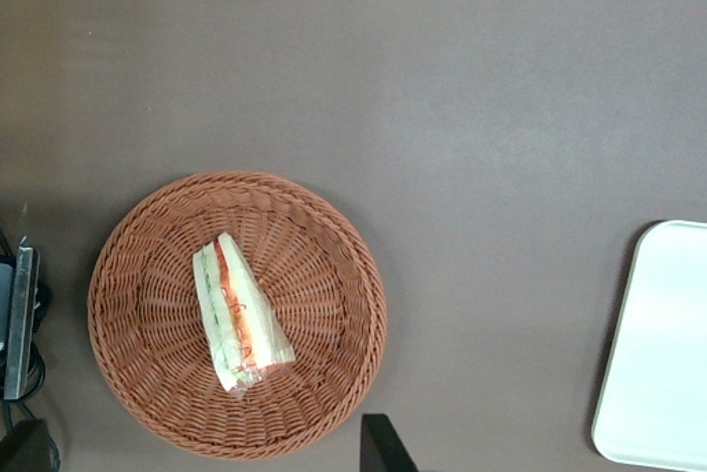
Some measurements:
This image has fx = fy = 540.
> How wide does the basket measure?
approximately 11.4 inches
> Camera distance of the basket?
approximately 22.2 inches
